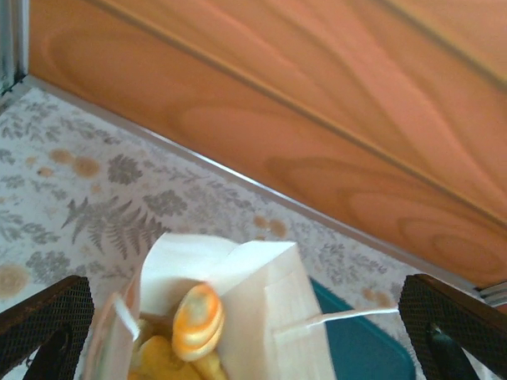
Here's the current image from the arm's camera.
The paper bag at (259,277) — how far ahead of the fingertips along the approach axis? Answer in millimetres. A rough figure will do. 140 mm from the fingertips.
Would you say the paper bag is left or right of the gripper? Right, that's it.
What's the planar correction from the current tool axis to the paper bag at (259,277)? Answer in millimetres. Go 13 mm right and 126 mm down.
